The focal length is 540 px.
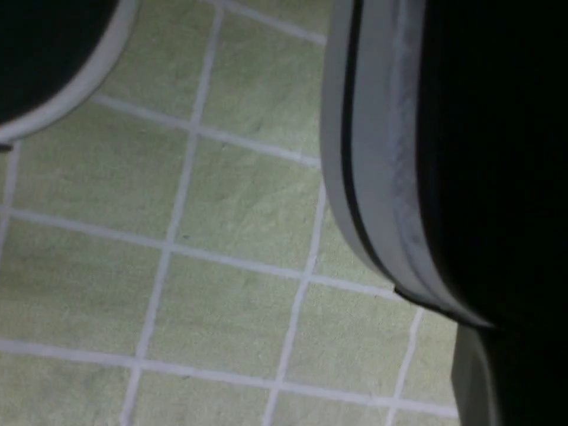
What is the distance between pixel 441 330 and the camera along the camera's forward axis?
21.7 centimetres

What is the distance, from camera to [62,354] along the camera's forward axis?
0.579 feet

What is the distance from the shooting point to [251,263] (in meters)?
0.194

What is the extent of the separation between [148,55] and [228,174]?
4.8cm

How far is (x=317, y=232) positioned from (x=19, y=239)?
10.2cm

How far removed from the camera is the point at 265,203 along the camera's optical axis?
0.194m

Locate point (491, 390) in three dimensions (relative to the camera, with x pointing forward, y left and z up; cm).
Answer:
(8.3, -3.2, -2.7)

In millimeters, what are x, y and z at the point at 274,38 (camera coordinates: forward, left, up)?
(192, 3, 62)

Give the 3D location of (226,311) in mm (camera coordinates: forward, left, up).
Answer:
(192, 21, -35)

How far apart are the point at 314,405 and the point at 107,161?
11.7 cm

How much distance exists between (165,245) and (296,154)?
5.7 centimetres

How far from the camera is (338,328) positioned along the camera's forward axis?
0.204 metres

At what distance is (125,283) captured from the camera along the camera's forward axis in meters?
0.181

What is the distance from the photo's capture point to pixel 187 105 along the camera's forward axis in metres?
0.185

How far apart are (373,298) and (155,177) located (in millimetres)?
94

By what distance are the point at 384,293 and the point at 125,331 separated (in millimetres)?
98

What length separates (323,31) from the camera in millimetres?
196

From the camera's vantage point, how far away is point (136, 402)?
184 millimetres
